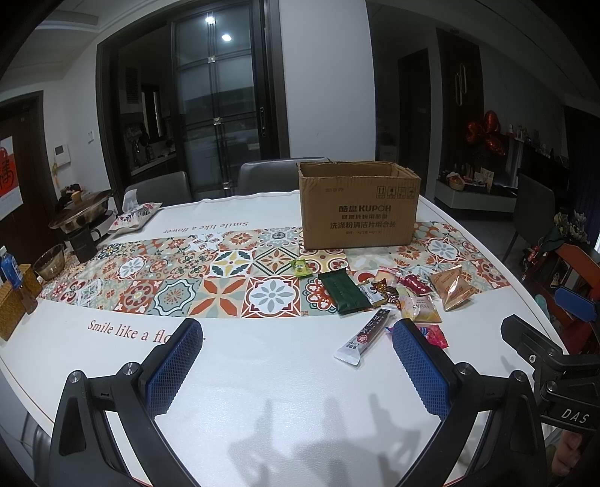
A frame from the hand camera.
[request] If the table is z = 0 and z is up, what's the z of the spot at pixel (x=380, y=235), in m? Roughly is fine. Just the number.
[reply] 0.03
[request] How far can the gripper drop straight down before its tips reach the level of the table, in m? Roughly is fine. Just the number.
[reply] 0.15
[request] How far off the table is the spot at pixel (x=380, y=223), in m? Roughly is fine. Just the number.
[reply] 0.06
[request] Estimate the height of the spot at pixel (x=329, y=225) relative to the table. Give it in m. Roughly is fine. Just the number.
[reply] 0.05
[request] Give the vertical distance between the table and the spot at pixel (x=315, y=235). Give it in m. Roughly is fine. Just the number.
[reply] 0.04
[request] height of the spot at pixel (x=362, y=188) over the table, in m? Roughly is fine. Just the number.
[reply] 0.13
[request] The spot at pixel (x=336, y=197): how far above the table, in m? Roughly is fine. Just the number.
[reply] 0.11
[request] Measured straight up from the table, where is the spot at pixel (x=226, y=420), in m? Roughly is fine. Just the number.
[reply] 0.00
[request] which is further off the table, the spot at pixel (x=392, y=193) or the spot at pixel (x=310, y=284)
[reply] spot at pixel (x=392, y=193)
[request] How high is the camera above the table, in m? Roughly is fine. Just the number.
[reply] 0.25
